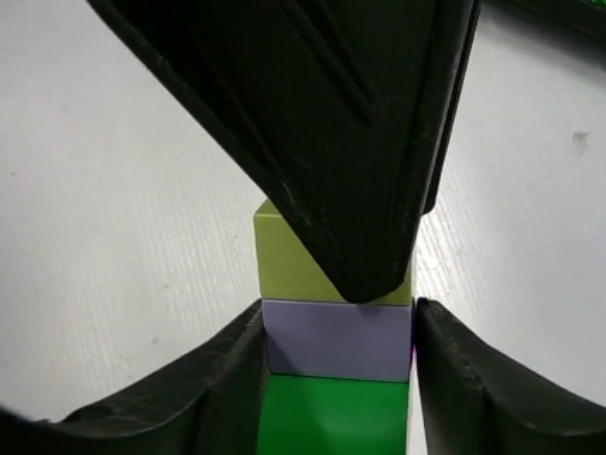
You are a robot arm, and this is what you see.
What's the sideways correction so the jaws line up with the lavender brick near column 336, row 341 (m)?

0.002 m left.

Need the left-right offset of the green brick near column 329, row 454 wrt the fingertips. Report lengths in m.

0.003 m left.

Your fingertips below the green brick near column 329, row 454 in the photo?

No.

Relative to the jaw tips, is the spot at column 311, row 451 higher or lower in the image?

Lower.

